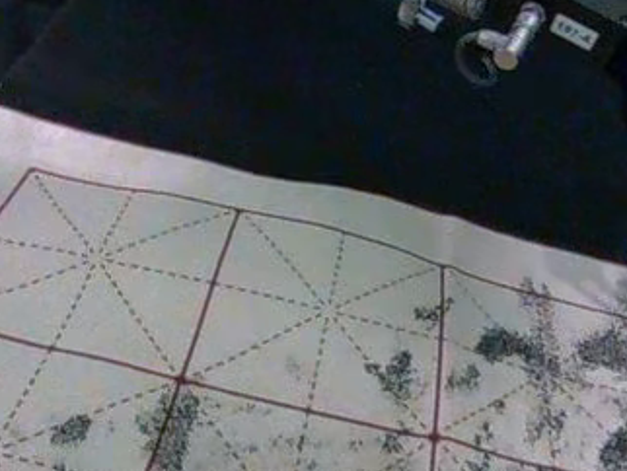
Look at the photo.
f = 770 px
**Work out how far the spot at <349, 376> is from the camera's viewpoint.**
It's roughly 30.2 cm from the lens.

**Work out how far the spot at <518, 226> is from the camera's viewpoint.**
It's roughly 39.9 cm from the lens.

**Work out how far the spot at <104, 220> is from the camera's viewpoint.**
It's roughly 34.4 cm from the lens.

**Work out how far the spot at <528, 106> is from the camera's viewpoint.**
It's roughly 49.9 cm from the lens.

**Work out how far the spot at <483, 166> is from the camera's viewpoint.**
It's roughly 43.5 cm from the lens.

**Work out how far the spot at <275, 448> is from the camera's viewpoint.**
It's roughly 27.0 cm from the lens.

